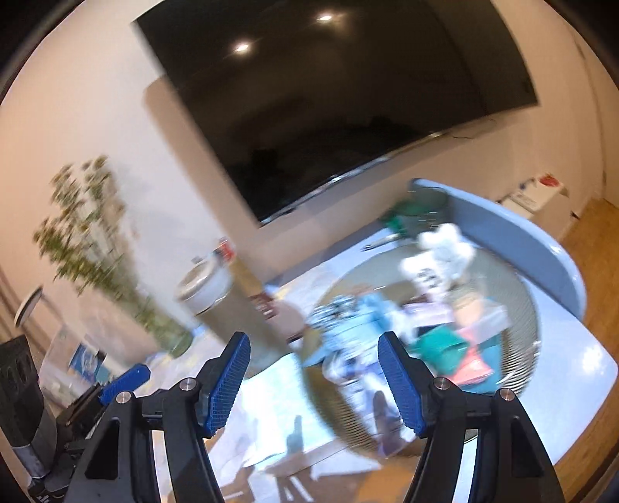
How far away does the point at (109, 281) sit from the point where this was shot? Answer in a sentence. It's about 410 mm away.
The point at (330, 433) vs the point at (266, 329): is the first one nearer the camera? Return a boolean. True
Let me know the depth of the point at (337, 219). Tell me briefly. Close to 556 mm.
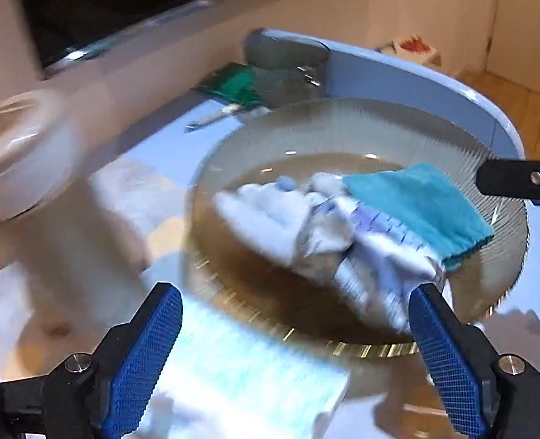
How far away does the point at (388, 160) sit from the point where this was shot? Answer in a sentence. It's about 384 mm away.
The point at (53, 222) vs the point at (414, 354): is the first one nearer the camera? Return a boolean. True
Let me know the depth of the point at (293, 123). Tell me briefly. Close to 383 mm.
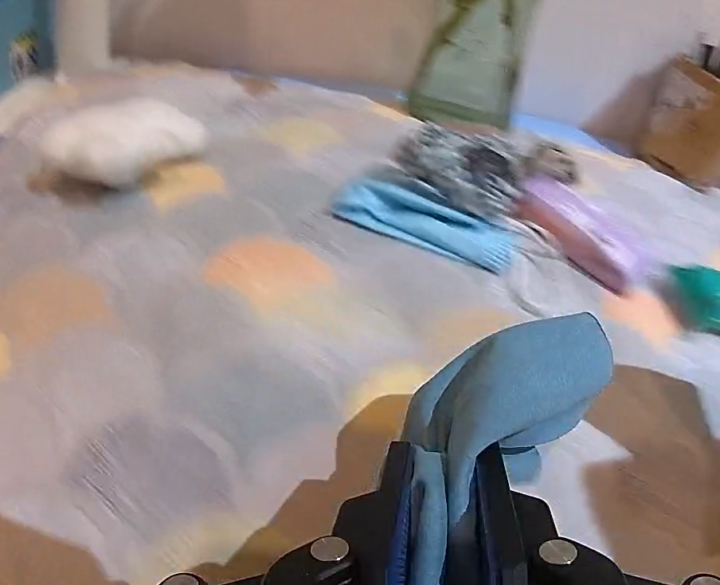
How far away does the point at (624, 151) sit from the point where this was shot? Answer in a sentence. It's about 445 mm away.
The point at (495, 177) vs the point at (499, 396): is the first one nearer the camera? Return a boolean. False
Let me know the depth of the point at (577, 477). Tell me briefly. Close to 160 mm.
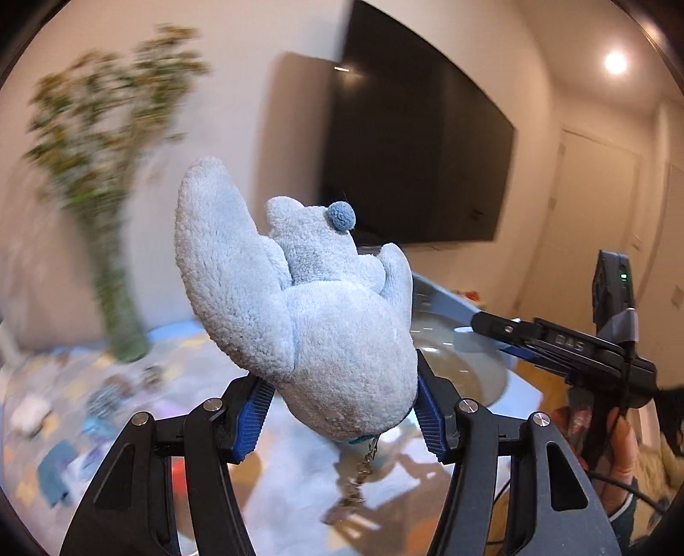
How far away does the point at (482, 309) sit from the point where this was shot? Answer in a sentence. It's about 1239 mm away.
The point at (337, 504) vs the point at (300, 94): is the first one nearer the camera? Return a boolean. True
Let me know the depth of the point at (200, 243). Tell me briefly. Close to 73 mm.
